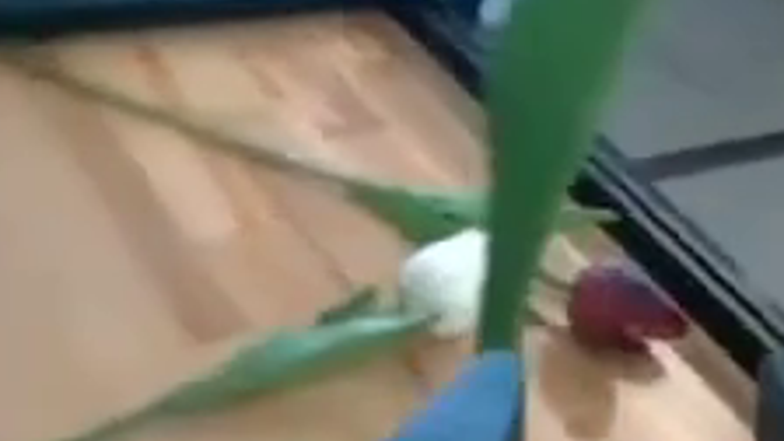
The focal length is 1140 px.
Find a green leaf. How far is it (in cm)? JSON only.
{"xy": [561, 40], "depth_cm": 15.9}
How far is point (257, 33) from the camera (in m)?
0.583
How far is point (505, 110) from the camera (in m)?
0.165
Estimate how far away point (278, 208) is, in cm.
48.3
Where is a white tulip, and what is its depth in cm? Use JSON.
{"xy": [439, 281], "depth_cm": 43.8}
